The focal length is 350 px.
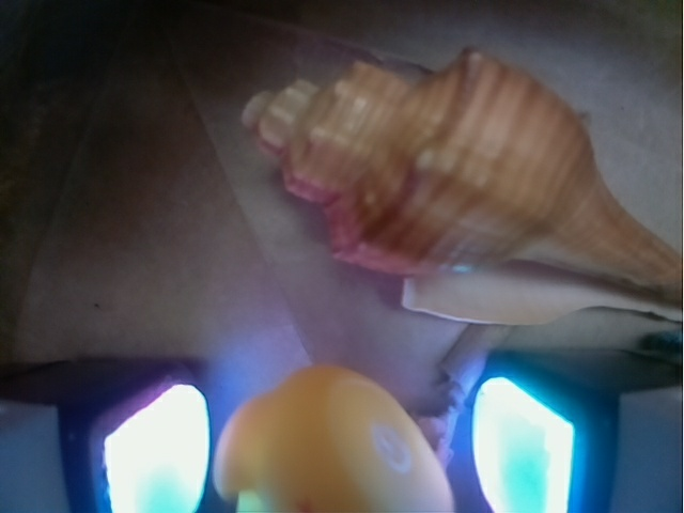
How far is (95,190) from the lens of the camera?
65 millimetres

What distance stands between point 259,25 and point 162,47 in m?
0.019

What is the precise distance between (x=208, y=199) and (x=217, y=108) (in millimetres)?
16

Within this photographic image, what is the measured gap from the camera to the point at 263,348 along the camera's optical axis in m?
0.061

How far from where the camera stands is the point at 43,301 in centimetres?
6.7

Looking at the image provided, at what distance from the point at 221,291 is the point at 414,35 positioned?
55 millimetres

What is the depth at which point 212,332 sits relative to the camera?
0.063m

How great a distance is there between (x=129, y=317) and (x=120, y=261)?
0.011 meters

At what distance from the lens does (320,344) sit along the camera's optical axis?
6.0 centimetres

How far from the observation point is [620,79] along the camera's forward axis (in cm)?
5.4

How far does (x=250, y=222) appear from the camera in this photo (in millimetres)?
62

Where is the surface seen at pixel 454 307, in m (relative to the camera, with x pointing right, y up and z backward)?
(0.021, -0.007, -0.056)

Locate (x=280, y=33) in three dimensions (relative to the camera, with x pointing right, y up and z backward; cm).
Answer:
(-0.8, 4.0, -6.0)

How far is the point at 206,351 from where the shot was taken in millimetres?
63

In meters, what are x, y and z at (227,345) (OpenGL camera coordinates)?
(-0.017, -0.015, -0.062)

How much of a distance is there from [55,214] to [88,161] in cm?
1.3

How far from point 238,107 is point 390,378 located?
54 mm

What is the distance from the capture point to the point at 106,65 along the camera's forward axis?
65mm
